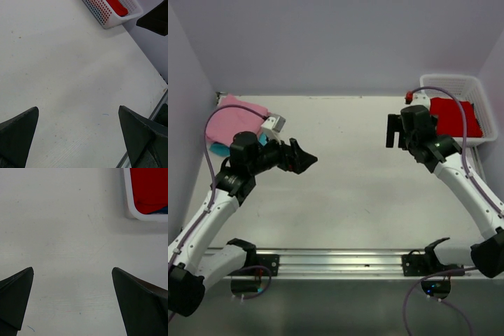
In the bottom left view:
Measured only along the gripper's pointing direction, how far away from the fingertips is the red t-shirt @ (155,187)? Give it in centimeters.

28.8 cm.

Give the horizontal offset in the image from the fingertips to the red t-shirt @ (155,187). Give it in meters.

Right 0.219 m.

